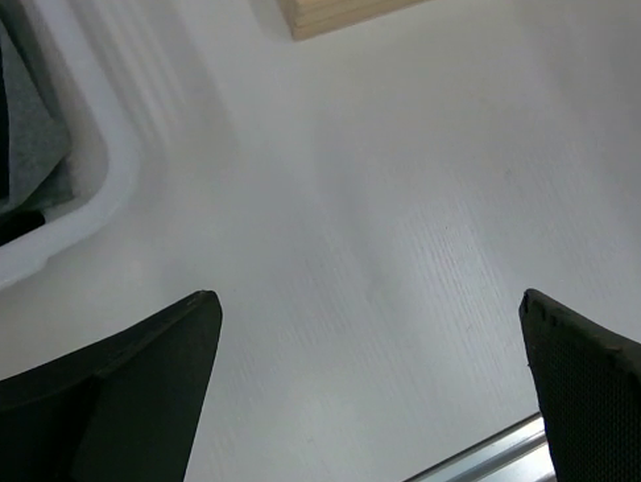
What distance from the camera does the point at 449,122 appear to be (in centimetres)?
37.7

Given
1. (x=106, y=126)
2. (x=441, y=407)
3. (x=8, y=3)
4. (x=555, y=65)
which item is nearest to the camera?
(x=106, y=126)

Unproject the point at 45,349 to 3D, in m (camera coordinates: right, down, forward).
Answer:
(-0.173, 0.068, 0.338)

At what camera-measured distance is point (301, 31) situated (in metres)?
0.356

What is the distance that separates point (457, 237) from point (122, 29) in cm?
27.5

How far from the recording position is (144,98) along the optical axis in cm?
35.9

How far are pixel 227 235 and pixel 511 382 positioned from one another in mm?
226

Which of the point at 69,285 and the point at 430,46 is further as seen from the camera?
the point at 430,46

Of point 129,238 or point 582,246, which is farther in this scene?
point 582,246

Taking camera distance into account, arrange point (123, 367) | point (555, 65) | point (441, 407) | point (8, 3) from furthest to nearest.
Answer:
point (555, 65) > point (441, 407) > point (8, 3) > point (123, 367)

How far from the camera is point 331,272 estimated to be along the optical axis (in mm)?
358

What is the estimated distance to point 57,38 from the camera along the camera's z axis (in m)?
0.253

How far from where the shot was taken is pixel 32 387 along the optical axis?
8.4 cm

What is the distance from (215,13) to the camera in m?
0.369

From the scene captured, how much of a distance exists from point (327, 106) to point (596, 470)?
12.29 inches

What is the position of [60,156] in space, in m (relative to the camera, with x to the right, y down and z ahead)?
(-0.154, -0.050, 0.316)

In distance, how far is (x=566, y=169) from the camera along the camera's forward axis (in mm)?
381

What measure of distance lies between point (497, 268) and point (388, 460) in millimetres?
155

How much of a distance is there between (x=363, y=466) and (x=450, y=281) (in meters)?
0.140

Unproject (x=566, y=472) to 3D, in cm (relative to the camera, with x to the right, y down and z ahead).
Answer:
(5.5, 5.2, 11.1)

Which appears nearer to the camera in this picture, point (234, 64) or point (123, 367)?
point (123, 367)

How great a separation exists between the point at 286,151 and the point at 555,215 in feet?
0.678

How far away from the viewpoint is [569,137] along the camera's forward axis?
0.384 meters
